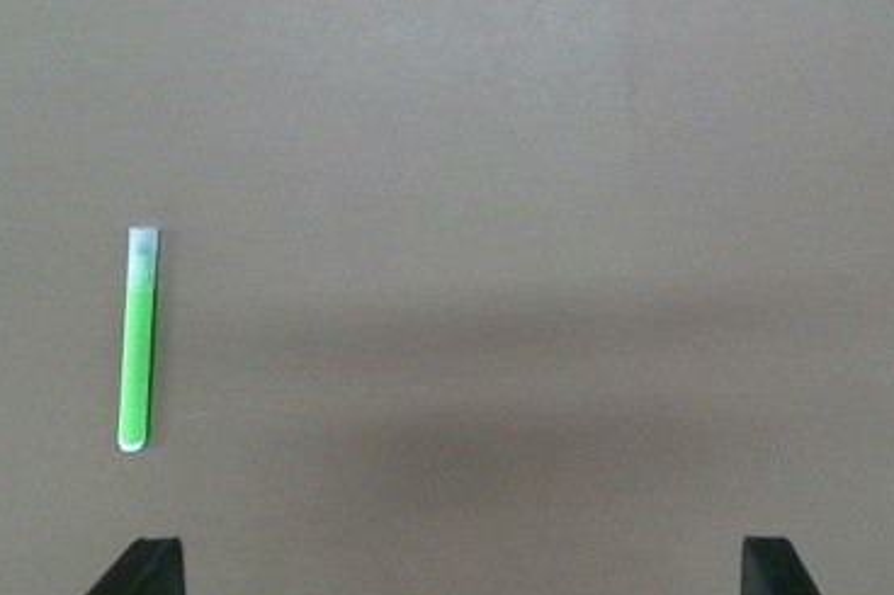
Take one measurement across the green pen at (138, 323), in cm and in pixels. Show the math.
Physical span ~ 13.4 cm
Endpoints: (132, 451), (144, 227)
Span in the image = sqrt((144 - 132)**2 + (451 - 227)**2) = 224 px
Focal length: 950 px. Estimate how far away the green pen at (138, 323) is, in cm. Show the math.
Distance = focal length * physical span / span in the image = 950 * 13.4 / 224 = 56.8 cm
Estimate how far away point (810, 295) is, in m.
0.552
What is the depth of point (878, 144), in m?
0.541
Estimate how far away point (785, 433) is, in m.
0.562
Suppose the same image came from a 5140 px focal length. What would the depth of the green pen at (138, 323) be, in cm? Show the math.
Distance = focal length * physical span / span in the image = 5140 * 13.4 / 224 = 307.5 cm
